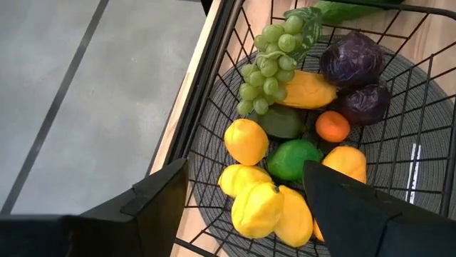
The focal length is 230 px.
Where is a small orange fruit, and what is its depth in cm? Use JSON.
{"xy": [331, 124], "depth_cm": 29.5}
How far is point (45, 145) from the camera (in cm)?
145.3
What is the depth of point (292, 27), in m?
0.235
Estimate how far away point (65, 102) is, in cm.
151.1
